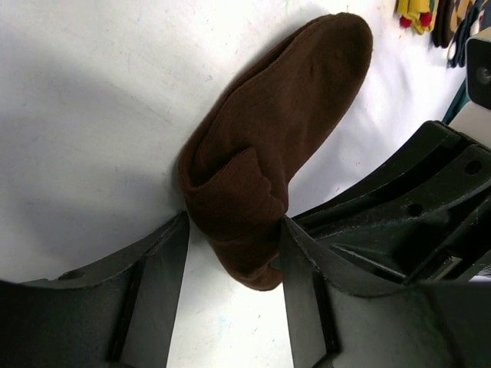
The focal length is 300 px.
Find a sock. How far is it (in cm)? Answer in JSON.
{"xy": [283, 107], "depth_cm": 16.4}
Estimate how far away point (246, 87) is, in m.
0.146
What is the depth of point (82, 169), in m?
0.109
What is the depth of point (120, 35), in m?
0.104
